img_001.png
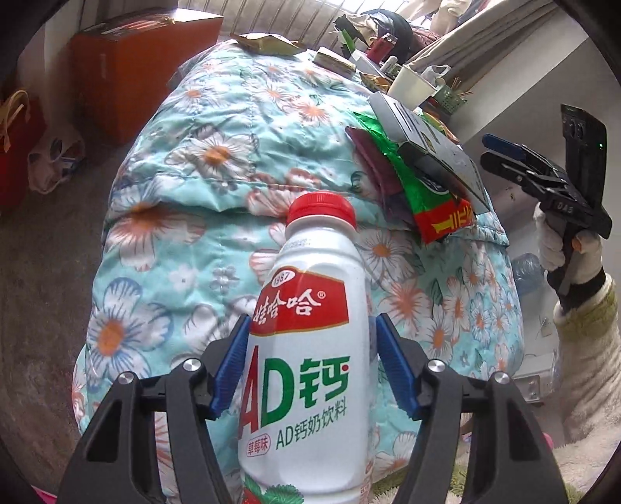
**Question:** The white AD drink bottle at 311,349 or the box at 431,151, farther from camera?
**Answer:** The box is the more distant one.

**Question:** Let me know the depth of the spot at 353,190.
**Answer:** The depth is 0.198 metres.

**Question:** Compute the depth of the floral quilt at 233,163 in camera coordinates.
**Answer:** The depth is 0.157 metres.

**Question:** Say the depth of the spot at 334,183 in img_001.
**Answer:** 0.192 metres from the camera.

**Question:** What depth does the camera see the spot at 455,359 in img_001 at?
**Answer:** Maybe 0.192 metres.

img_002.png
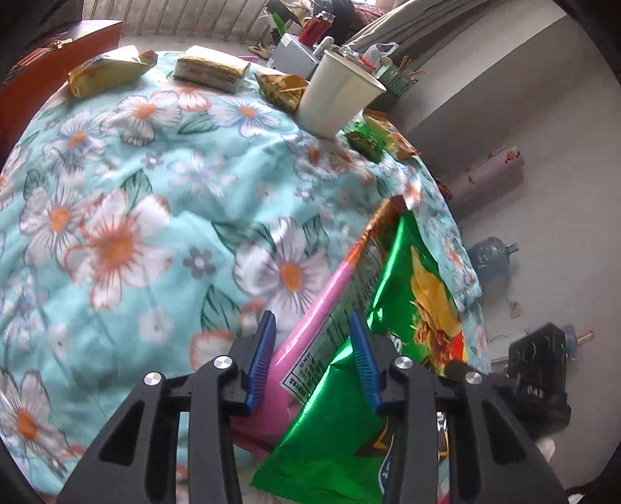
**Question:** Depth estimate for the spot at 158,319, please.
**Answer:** Depth: 0.094 metres.

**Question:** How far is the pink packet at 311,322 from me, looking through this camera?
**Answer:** Depth: 0.118 metres.

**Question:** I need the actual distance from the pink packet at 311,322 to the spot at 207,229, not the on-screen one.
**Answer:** Estimated: 0.077 metres.

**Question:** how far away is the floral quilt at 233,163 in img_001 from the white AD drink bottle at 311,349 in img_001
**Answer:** It's about 0.140 metres.

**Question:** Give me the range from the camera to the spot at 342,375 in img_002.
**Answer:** Around 0.103 metres.

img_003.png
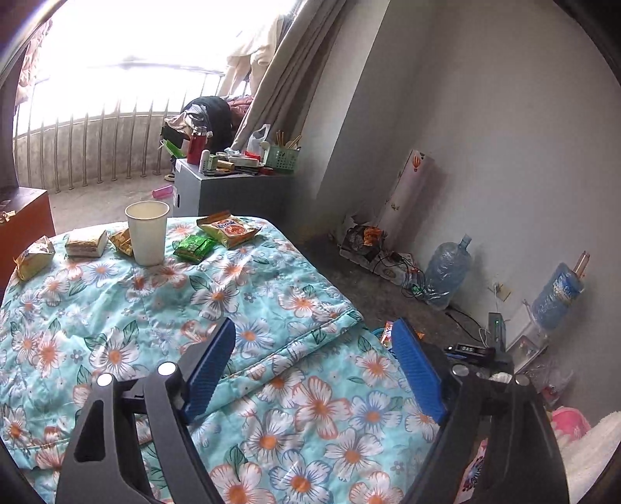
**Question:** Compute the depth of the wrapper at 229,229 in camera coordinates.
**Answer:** The depth is 0.433 metres.

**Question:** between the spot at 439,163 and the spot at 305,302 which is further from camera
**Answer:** I think the spot at 439,163.

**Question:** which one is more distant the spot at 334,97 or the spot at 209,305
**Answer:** Looks like the spot at 334,97.

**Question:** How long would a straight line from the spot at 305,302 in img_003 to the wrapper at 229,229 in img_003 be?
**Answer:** approx 0.206 metres

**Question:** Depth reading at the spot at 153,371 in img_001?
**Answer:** Somewhere near 0.094 metres.

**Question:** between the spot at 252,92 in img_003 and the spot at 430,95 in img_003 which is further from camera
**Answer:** The spot at 252,92 in img_003 is more distant.

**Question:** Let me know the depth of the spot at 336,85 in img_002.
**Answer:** Its depth is about 0.174 metres.

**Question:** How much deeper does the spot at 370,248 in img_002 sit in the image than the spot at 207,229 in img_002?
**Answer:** It's 0.036 metres farther away.

